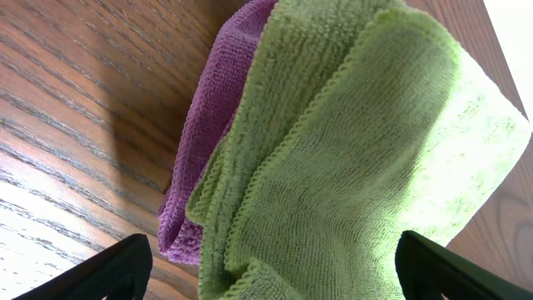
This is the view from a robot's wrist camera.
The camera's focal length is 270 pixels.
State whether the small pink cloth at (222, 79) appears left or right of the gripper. left
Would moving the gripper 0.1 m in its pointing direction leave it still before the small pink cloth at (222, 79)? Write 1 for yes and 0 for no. 0
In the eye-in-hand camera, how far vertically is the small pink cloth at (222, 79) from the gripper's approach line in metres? 0.048 m up
